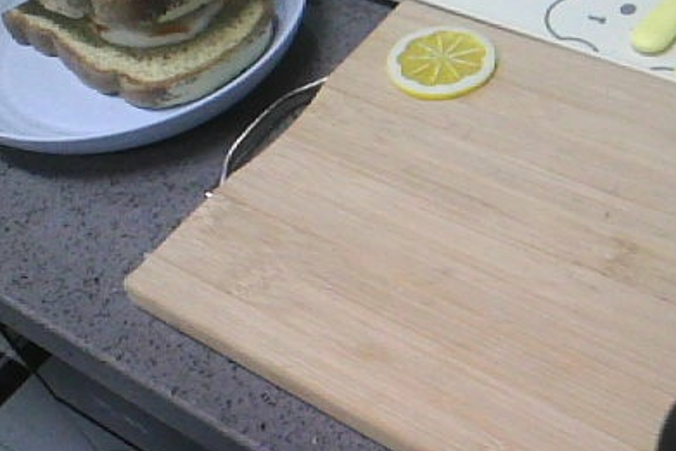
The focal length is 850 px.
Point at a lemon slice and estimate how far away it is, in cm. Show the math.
Location: (440, 61)
Edges: (388, 62), (495, 62)
Apparent span = 495 - 388 = 107 px
Real span ≈ 5.7 cm
Distance from the camera = focal length · real span / apparent span = 850 · 5.7 / 107 = 45.3 cm
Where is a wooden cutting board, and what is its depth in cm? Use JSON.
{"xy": [493, 277], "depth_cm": 36.9}
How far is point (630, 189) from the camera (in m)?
0.392
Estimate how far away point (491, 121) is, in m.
0.428
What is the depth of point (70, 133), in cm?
47.3
